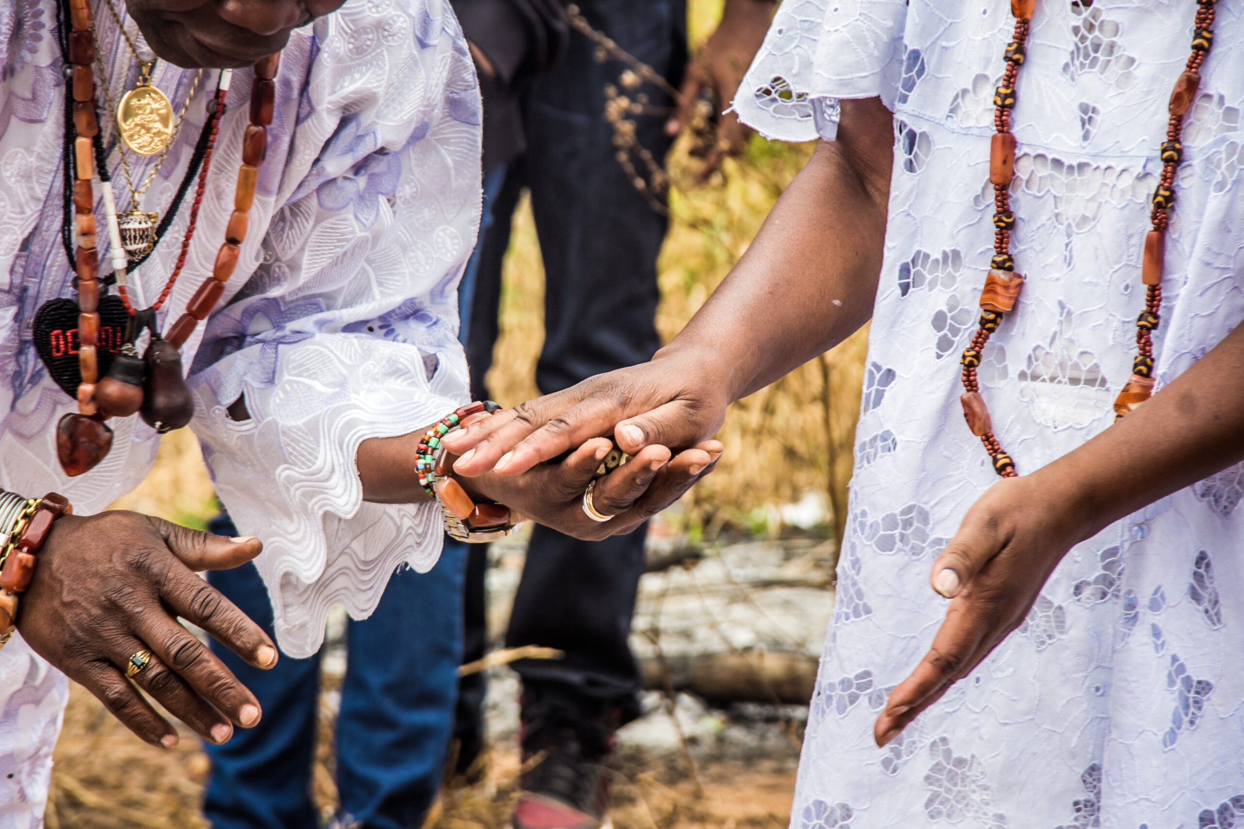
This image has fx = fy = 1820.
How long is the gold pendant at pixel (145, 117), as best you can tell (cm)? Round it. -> ~5 centimeters
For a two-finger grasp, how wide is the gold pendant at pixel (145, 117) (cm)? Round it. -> ~3 centimeters
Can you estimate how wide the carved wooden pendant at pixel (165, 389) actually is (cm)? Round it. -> ~3 centimeters
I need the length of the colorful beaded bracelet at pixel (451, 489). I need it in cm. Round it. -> ~8 centimeters
